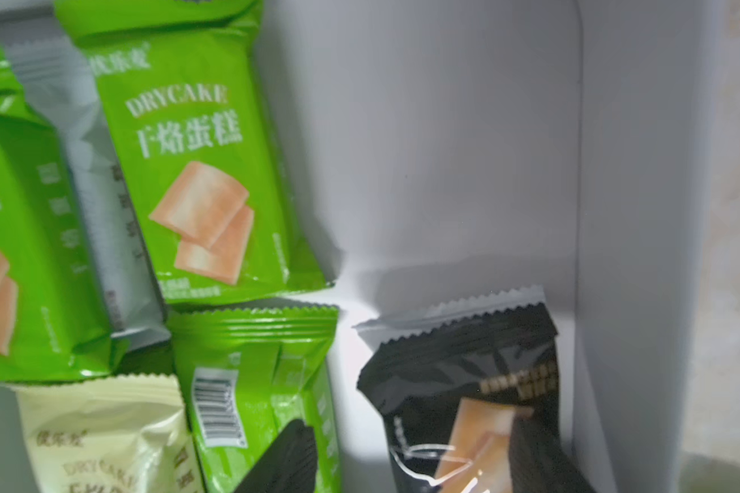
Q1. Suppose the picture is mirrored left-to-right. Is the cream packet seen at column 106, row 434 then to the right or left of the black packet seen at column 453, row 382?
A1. Right

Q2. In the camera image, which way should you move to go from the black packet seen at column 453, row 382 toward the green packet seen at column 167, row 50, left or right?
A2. Left

